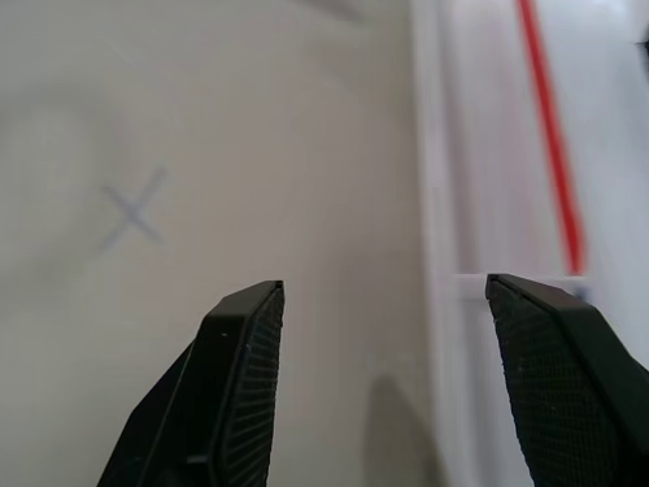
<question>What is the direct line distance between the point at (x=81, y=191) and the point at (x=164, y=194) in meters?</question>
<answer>0.028 m</answer>
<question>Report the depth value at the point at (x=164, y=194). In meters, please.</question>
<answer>0.163 m</answer>
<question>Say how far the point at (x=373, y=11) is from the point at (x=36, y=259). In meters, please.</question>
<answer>0.145 m</answer>
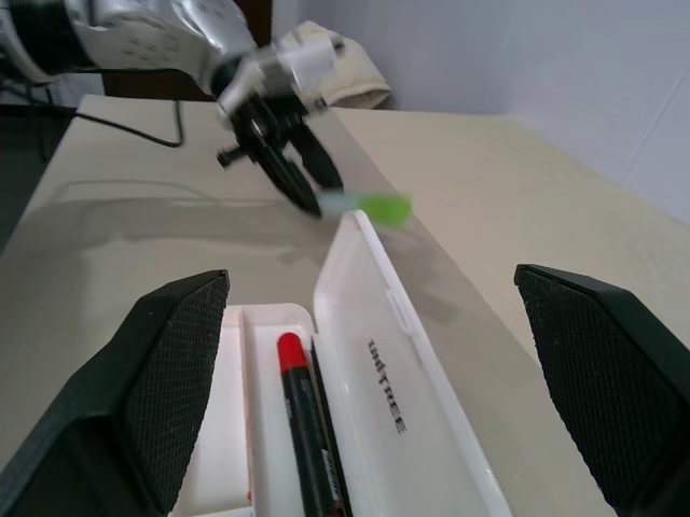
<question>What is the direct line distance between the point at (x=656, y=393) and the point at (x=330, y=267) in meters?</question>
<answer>0.225 m</answer>
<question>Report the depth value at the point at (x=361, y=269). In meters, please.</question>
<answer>0.237 m</answer>
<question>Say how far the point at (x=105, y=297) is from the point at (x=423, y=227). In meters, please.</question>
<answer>0.302 m</answer>
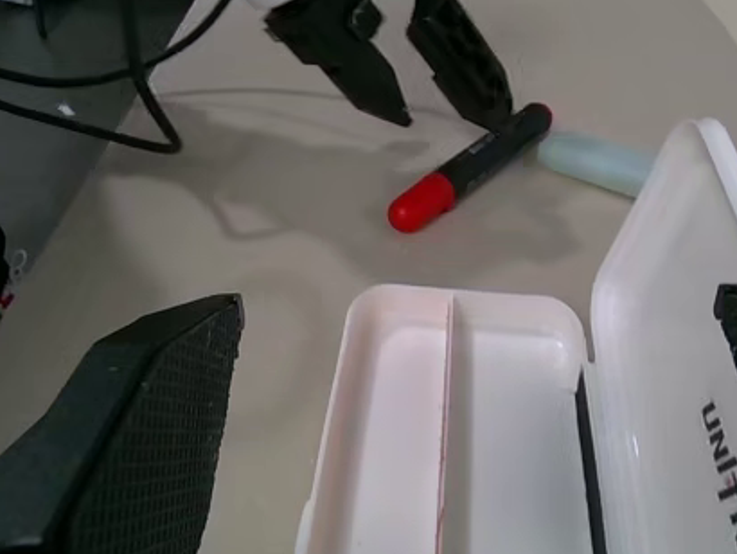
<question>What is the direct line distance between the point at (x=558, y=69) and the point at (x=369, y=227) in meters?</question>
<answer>0.185 m</answer>
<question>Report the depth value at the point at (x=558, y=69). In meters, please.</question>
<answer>0.426 m</answer>
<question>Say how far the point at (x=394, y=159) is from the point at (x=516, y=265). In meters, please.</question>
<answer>0.094 m</answer>
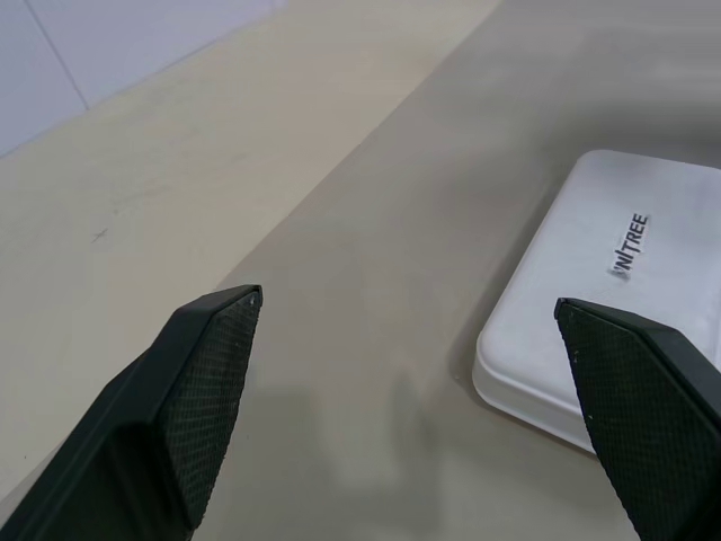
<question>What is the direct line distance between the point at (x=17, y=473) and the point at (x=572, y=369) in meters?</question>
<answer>0.232 m</answer>
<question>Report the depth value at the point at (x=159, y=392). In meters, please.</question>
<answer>0.060 m</answer>
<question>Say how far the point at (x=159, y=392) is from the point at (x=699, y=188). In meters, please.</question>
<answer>0.280 m</answer>
